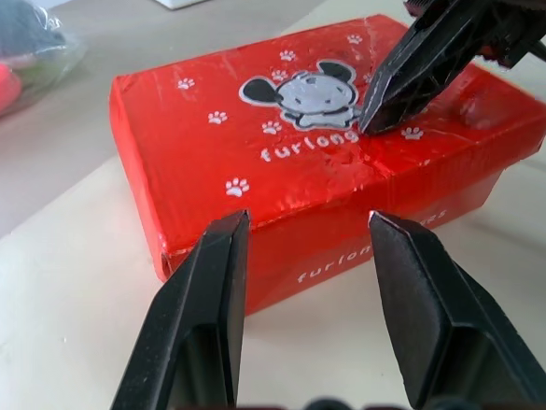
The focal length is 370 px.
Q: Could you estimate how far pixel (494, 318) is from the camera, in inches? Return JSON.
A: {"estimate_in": 2.5}
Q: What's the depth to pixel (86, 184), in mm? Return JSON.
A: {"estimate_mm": 262}
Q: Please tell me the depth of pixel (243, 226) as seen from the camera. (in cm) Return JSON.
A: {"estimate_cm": 9.3}
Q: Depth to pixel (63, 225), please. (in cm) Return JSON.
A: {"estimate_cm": 23.6}
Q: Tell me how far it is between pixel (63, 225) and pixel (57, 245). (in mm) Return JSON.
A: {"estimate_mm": 15}
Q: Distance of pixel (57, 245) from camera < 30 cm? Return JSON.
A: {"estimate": true}
